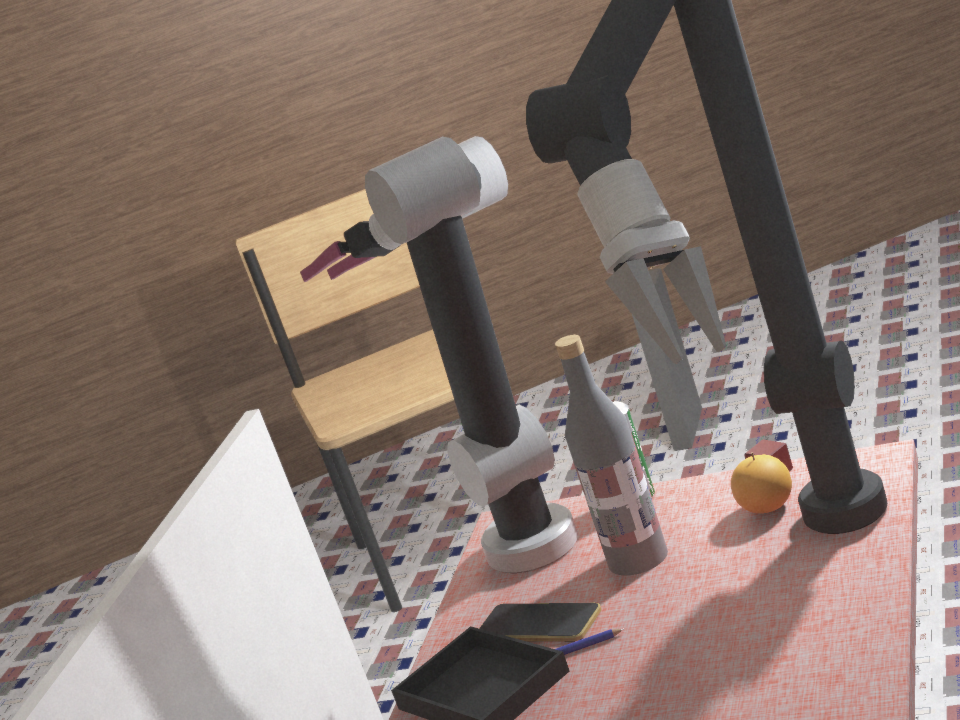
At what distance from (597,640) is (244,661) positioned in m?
0.513

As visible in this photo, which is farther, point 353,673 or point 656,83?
point 656,83

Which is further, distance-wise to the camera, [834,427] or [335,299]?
[335,299]

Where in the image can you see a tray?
(481, 678)

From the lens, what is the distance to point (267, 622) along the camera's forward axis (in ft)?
7.550

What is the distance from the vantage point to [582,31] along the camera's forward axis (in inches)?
183.50

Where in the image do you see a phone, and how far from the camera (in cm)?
(542,621), 203.6 cm

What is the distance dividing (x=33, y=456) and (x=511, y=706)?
116.90 inches

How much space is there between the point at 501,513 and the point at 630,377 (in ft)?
8.600

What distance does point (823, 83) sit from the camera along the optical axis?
16.055 feet

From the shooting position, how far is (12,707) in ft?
13.551

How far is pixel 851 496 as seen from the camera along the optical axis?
202.1 cm

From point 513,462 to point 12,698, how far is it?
245.2 cm

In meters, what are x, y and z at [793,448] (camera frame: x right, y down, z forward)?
(0.741, 0.209, 4.080)

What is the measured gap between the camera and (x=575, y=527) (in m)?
2.211

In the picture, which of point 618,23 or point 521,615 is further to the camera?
point 521,615

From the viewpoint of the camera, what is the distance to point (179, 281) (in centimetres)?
455.6

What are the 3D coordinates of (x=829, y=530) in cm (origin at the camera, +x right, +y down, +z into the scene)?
(40.9, 20.0, 202.1)

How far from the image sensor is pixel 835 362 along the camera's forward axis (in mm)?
1950
